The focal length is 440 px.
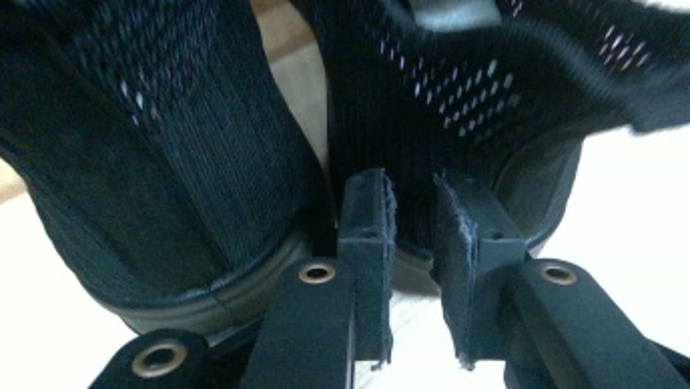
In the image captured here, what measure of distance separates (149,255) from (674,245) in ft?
0.655

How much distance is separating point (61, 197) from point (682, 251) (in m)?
0.220

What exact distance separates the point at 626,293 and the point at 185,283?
0.165 m

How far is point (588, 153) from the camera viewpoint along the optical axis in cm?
19.2

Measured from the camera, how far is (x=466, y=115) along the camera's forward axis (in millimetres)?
107

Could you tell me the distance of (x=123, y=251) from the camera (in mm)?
120

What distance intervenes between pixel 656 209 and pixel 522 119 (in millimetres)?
129

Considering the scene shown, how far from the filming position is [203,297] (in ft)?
0.441

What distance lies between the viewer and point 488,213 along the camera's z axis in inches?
3.22

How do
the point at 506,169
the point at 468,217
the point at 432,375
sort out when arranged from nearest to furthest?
the point at 468,217
the point at 506,169
the point at 432,375

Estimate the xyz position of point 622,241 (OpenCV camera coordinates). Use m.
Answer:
(0.117, 0.020, 0.176)

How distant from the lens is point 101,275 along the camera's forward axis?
0.128 m

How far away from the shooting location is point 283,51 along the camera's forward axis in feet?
0.692

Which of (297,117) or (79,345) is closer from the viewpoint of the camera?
(79,345)

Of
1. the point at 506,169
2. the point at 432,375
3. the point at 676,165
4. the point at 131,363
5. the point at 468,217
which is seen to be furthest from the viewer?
the point at 676,165

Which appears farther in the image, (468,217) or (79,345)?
(79,345)

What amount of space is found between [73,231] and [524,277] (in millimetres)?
109

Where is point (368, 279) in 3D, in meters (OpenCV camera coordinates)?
(0.004, 0.015, 0.078)

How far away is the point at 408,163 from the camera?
0.124 meters

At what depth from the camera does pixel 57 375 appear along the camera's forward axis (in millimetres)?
162

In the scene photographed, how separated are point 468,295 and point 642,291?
135 mm

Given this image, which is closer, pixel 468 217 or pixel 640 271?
pixel 468 217

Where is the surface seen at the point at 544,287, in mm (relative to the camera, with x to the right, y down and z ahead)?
(31, 15, 66)
